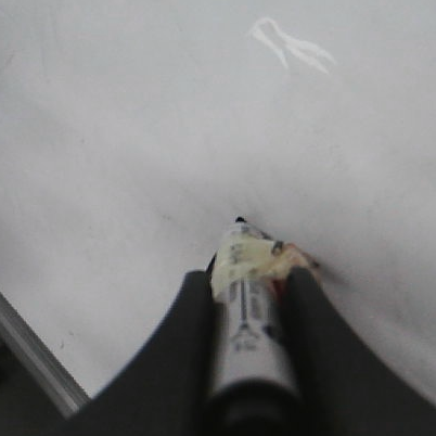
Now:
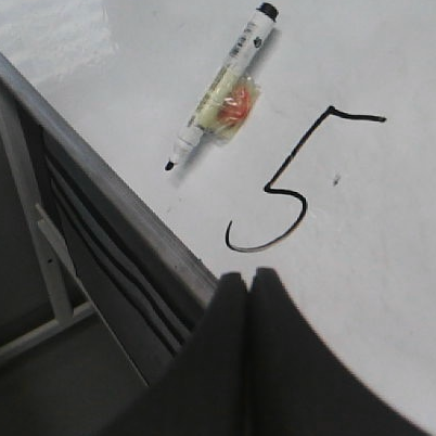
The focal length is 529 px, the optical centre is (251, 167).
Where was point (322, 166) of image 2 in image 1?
hidden
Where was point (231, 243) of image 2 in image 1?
hidden
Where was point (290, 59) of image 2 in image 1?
[165, 122]
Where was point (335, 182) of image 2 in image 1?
hidden
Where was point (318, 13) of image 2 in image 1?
[190, 42]
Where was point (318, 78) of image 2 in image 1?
[213, 160]
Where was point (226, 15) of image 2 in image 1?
[61, 40]
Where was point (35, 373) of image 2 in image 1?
hidden
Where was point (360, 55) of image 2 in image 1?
[269, 125]
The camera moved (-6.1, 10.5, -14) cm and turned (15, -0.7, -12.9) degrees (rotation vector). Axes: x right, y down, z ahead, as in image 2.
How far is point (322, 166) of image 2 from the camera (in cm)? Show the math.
In image 1: hidden, so can't triangulate
Depth by eye ≈ 32.4 cm
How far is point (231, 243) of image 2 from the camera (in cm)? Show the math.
In image 1: hidden, so can't triangulate
Depth by eye ≈ 35.0 cm
